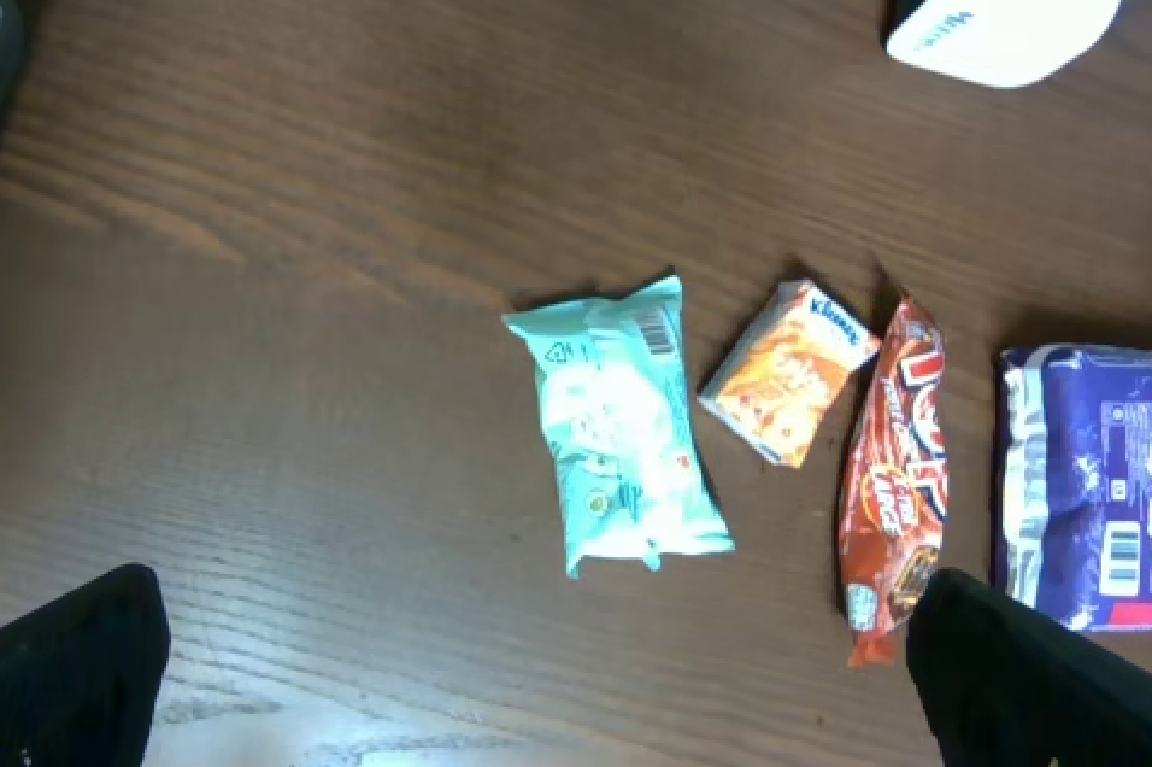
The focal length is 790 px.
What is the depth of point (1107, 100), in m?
0.428
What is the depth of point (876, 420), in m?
0.370
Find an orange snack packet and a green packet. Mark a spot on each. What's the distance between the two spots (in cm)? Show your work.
Orange snack packet: pixel (803, 346), depth ≈ 35.1 cm
Green packet: pixel (606, 343), depth ≈ 34.0 cm
Difference across the image ≈ 9.0 cm
Depth difference = 35.1 − 34.0 = 1.1 cm
Straight-line distance = √(difference across the image² + depth difference²) = √(9.0² + 1.1²) = 9.1 cm
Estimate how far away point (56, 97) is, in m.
0.335
